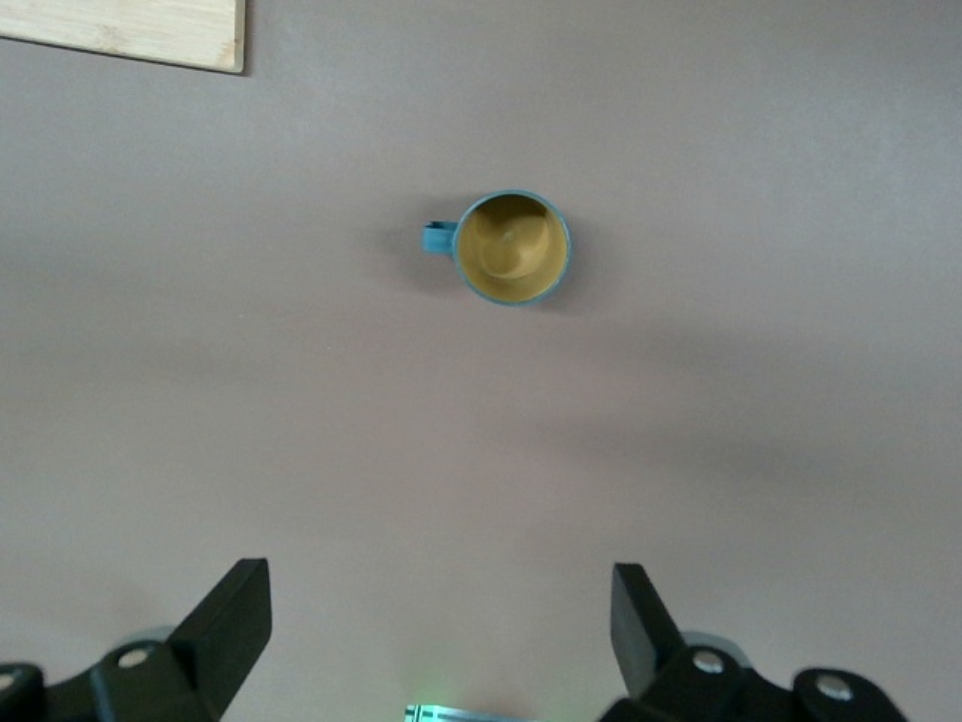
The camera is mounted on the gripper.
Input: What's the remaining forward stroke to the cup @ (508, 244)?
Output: 35.7 centimetres
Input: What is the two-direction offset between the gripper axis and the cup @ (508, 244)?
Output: Right: 3.5 centimetres / up: 12.2 centimetres
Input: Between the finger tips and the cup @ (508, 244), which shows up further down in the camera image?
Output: The finger tips
